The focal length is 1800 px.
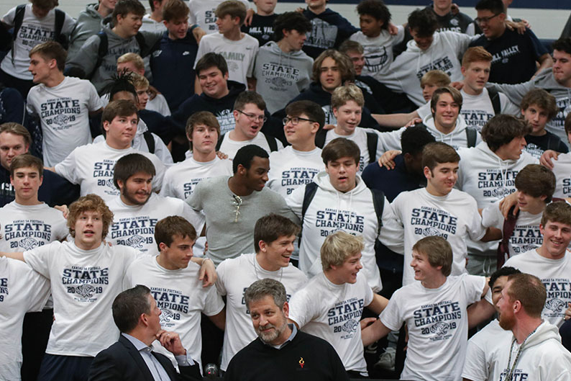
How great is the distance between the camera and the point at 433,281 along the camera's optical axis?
12.2 meters

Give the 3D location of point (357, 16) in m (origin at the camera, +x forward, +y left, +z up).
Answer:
(24.22, -0.98, 2.34)

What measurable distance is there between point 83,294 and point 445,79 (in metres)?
5.80

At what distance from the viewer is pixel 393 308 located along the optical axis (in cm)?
1222

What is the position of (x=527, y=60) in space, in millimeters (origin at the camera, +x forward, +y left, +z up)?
(18933, -2552, 1365)

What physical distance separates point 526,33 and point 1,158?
706 cm

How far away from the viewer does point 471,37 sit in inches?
769

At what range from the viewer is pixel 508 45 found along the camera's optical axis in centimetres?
1892

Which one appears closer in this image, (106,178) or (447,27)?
(106,178)

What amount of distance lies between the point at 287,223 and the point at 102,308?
1.37 m

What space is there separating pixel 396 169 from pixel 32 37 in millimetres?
5977

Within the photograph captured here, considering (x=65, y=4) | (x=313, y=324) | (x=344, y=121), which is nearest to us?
(x=313, y=324)

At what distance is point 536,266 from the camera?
41.1 ft

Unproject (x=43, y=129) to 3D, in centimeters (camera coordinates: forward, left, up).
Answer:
(1628, 219, 55)

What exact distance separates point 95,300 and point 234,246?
1369mm

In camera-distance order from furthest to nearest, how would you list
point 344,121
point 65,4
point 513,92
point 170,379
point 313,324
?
1. point 65,4
2. point 513,92
3. point 344,121
4. point 313,324
5. point 170,379

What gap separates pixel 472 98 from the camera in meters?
17.2

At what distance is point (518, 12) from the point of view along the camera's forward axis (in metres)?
24.4

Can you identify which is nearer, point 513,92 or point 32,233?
point 32,233

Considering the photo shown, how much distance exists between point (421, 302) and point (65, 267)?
7.89 ft

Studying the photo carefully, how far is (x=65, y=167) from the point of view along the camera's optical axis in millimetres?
14216

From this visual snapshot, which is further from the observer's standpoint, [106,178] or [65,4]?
[65,4]

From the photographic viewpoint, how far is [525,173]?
519 inches
